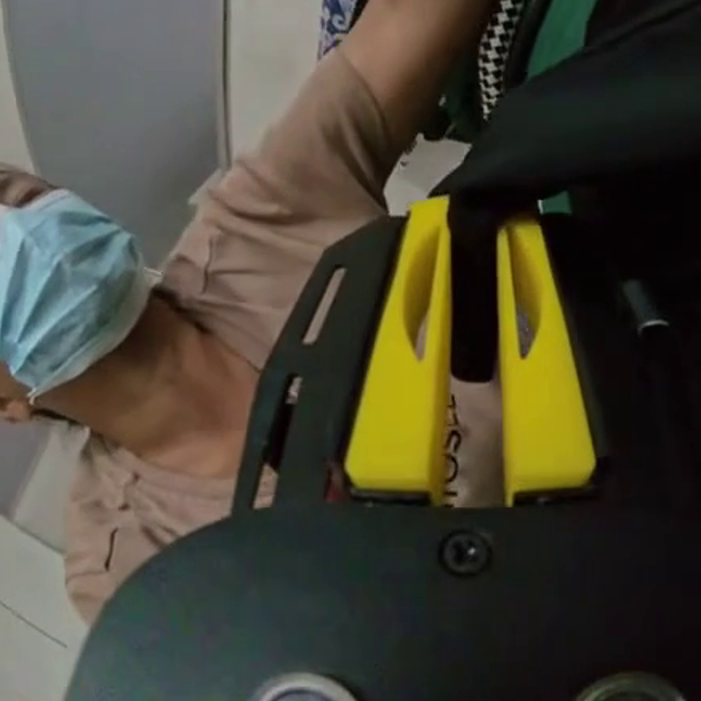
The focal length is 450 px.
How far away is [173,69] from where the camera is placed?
171.4cm

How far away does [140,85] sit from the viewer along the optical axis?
181.4 cm

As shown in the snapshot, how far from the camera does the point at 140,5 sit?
4.869ft

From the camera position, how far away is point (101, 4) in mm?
1503

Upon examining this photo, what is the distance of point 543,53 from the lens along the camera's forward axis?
0.534 meters

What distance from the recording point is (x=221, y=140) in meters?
1.959

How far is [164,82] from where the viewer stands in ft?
5.826

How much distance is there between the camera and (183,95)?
1.813 metres

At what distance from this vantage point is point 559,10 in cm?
48.0
